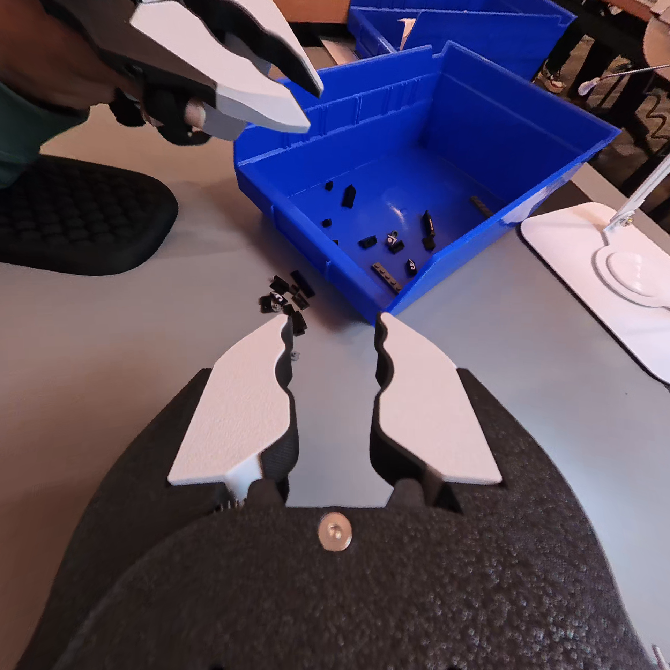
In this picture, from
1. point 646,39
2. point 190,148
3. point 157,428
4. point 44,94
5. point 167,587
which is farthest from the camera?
point 190,148

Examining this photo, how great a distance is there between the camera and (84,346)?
0.709 ft

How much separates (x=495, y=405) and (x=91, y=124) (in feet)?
1.681

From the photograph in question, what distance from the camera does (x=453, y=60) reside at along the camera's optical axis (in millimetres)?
328

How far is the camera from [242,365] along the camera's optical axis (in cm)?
9.4

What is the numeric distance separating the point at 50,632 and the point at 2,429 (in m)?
0.227

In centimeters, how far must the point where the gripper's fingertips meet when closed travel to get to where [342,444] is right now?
10.6

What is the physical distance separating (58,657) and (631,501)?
1.037 feet

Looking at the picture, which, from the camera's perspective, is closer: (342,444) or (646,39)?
(342,444)

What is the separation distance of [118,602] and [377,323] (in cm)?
10.6

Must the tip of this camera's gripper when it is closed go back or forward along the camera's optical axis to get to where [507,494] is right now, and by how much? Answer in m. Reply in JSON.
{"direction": "back", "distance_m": 0.085}

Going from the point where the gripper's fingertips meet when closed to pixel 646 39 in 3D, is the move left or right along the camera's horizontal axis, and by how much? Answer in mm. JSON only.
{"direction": "right", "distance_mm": 265}

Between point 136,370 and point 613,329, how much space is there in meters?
0.431

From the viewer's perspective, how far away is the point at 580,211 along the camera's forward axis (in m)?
0.364

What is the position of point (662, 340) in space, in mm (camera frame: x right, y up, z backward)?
(323, -5, -278)

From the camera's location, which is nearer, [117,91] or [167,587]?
[167,587]

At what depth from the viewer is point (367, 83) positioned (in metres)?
0.289

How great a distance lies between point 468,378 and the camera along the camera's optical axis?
0.292ft

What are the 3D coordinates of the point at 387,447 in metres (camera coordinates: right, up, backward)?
(0.013, -0.028, -0.070)

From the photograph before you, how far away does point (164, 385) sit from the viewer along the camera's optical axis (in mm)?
209

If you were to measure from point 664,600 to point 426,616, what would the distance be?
10.83 inches

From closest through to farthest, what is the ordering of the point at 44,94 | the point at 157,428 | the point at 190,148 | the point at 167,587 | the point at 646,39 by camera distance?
the point at 167,587 → the point at 157,428 → the point at 44,94 → the point at 646,39 → the point at 190,148

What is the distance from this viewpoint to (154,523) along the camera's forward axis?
5.4 cm

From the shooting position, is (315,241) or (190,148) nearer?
(315,241)

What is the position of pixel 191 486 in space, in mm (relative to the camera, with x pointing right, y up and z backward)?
(-31, -33, -60)

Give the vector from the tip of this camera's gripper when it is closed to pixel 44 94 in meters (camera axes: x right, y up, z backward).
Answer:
(-0.186, 0.145, -0.035)

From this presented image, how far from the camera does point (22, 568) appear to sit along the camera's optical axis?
155mm
